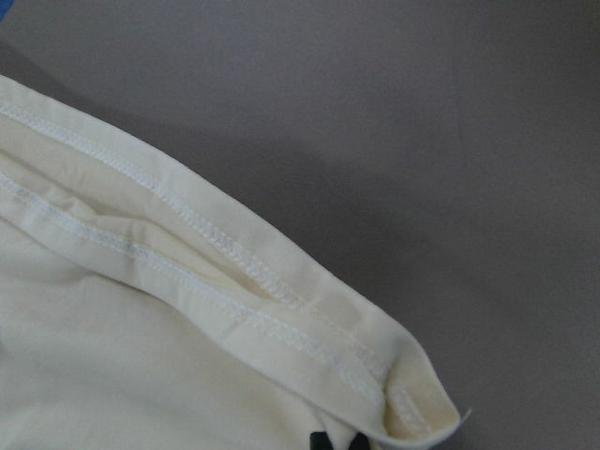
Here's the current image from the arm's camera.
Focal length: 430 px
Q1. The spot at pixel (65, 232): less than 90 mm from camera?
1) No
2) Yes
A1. 1

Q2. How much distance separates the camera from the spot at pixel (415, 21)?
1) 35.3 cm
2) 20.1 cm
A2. 2

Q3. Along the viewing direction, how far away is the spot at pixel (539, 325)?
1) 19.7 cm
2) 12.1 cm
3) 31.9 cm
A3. 1

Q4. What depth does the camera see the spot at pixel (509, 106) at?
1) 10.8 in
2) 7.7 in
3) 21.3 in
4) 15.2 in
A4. 2

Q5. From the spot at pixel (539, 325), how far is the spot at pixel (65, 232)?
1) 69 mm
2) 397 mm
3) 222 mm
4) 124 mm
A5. 3

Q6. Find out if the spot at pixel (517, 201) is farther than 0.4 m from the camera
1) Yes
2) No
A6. 2

